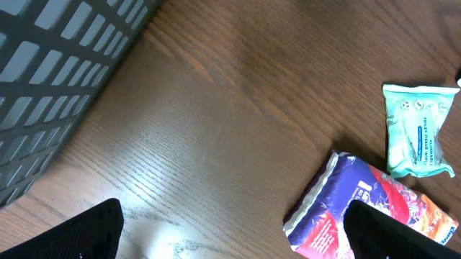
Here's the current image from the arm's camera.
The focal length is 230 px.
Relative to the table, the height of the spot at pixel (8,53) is 165 millimeters.
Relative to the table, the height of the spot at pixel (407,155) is 29 millimeters.
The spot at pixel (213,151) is 0 millimeters above the table.
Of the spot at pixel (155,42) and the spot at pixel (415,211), the spot at pixel (155,42) is lower.
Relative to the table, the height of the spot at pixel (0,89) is 155 millimeters.
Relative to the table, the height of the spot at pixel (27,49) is 153 millimeters.
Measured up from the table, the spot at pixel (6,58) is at 164 millimeters.
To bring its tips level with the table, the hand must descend 213 millimeters.
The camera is 304 millimeters above the table.
